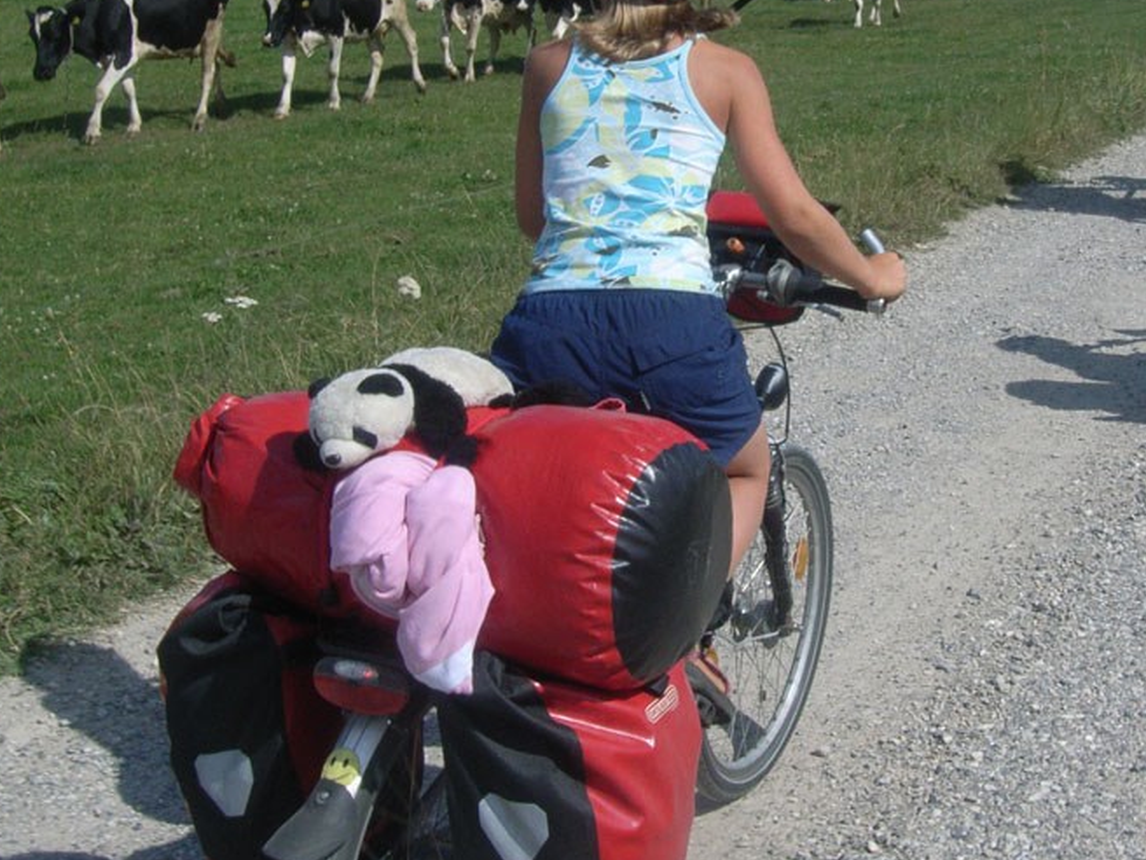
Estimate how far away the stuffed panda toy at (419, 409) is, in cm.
256.1
